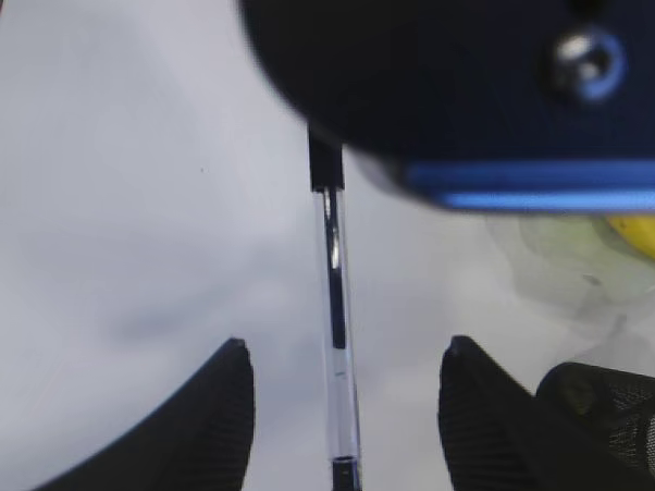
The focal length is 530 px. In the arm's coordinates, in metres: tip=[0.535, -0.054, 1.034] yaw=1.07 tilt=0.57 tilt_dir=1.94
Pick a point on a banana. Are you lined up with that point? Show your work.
Banana: pixel (651, 234)
Going straight down, the gripper lands at: (195, 279)
Offset right in the picture: about 0.349 m
Offset up in the picture: about 0.027 m
Picture right, in the arm's axes = (cos(yaw), sin(yaw)) = (cos(1.07), sin(1.07)) = (0.480, 0.877)
Picture up, in the arm's axes = (-sin(yaw), cos(yaw)) = (-0.877, 0.480)
Move = offset right * picture right + offset up * picture up = 0.349 * (0.480, 0.877) + 0.027 * (-0.877, 0.480) = (0.144, 0.319) m
Goal = tip + move = (0.535, -0.054) + (0.144, 0.319) = (0.679, 0.265) m
Length of the move = sqrt(0.144^2 + 0.319^2) = 0.350 m
Lined up (within 0.02 m)? 0.350 >= 0.02, so no
